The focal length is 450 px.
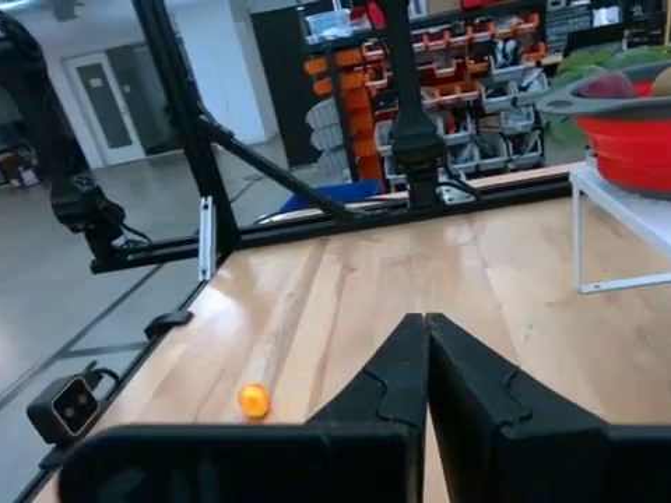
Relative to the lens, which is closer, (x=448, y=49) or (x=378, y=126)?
(x=448, y=49)

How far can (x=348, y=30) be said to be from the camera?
263.6 cm

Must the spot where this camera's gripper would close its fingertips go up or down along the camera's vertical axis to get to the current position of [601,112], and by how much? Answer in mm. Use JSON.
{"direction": "up", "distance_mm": 116}

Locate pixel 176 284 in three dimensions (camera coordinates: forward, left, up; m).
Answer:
(2.987, 1.007, -0.211)

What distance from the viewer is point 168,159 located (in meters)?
5.429

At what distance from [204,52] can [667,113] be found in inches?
218.06

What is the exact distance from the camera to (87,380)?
48.0cm

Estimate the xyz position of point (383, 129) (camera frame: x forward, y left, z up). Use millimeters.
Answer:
(2568, -283, 702)

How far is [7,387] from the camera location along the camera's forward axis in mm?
2263

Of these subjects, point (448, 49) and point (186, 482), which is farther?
point (448, 49)

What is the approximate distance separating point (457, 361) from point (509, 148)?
2.423 metres

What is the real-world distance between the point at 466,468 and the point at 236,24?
5617mm

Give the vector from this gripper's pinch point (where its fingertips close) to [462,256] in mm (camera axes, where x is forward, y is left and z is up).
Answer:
(507, -157, 12)

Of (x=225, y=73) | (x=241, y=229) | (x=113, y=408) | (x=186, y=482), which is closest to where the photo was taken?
(x=186, y=482)

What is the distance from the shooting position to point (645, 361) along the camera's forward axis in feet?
1.170

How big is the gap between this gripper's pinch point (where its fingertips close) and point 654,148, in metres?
0.282

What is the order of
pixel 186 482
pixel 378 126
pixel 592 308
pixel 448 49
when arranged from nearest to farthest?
pixel 186 482
pixel 592 308
pixel 448 49
pixel 378 126

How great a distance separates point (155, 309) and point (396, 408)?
285.7cm

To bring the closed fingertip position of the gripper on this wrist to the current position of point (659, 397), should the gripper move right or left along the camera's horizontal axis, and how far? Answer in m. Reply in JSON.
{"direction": "right", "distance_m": 0.228}

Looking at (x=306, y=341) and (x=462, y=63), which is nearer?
(x=306, y=341)

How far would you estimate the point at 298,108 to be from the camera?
13.708 ft

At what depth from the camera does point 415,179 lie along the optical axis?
2.499 ft

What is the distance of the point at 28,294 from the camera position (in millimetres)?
3435

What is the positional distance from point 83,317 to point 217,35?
11.632 ft

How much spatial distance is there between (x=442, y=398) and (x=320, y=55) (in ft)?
9.292

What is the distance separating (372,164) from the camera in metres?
2.833

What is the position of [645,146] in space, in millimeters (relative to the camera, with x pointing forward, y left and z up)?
(292, -215, 74)
